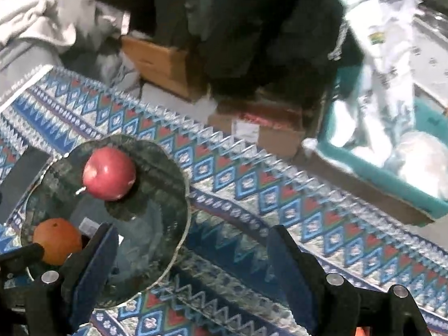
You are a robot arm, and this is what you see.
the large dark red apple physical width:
7.0 cm
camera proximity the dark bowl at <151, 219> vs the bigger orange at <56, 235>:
the bigger orange
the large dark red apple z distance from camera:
31.2 cm
